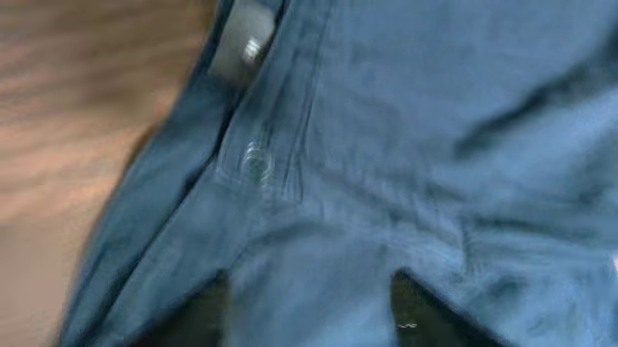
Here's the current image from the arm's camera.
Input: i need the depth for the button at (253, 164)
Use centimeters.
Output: Maybe 17.0 centimeters.
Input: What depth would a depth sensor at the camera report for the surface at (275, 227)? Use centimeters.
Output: It's roughly 18.1 centimeters from the lens.
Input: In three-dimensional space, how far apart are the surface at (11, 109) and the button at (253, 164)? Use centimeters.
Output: My estimate is 10.7 centimeters.
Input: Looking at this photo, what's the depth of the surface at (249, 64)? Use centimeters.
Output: 16.0 centimeters or so.
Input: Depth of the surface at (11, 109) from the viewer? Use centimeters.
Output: I'd say 13.4 centimeters.
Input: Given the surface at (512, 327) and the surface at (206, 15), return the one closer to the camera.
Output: The surface at (206, 15) is nearer.
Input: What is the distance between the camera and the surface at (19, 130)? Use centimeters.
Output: Roughly 13.6 centimeters.
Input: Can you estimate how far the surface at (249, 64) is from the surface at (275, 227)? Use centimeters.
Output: Roughly 9.1 centimeters in a straight line.
